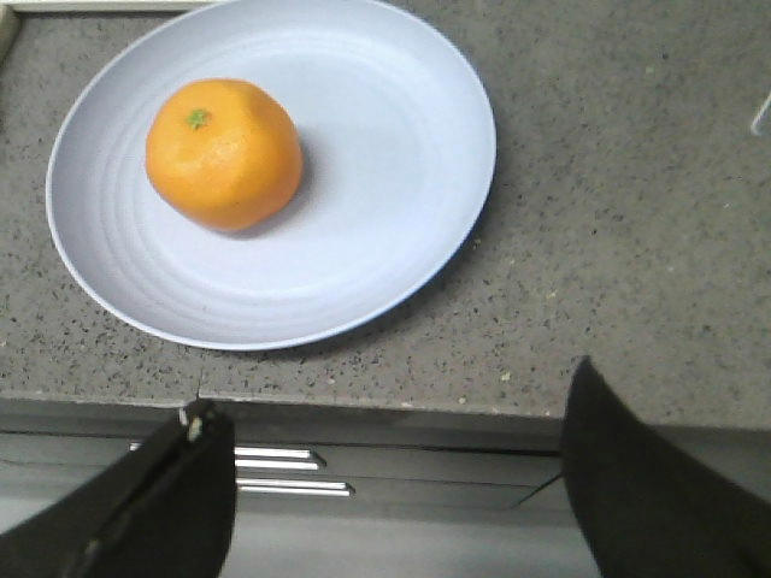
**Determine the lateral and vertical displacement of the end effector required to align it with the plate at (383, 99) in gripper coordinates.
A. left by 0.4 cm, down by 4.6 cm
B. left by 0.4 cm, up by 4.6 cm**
B. left by 0.4 cm, up by 4.6 cm

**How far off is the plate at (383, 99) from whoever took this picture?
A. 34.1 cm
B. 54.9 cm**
A. 34.1 cm

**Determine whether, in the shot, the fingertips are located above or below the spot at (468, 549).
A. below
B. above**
B. above

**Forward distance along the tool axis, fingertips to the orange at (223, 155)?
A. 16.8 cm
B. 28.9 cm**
A. 16.8 cm

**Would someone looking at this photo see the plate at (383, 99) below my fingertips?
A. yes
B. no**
B. no

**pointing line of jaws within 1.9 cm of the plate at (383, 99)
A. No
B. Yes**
A. No

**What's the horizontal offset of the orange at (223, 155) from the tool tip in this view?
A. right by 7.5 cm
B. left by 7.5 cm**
B. left by 7.5 cm

